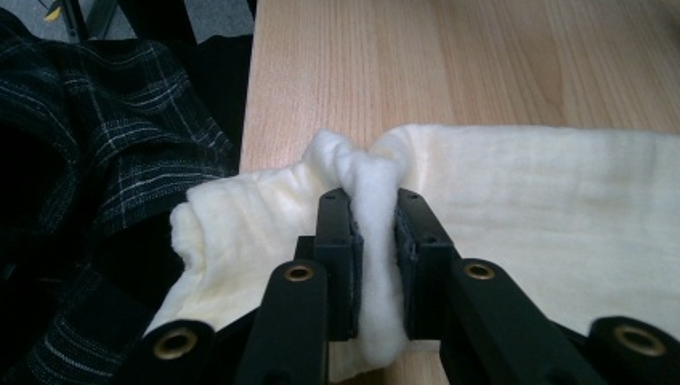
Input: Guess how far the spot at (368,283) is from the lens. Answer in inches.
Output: Somewhere near 3.3 inches.
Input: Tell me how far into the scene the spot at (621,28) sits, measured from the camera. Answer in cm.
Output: Roughly 14.3 centimetres from the viewpoint.
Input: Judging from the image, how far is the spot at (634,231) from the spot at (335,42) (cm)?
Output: My estimate is 13.0 centimetres.
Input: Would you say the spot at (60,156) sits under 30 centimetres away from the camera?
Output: yes
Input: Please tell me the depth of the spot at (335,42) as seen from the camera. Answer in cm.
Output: It's about 15.3 centimetres away.
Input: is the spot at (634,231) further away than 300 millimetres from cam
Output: no
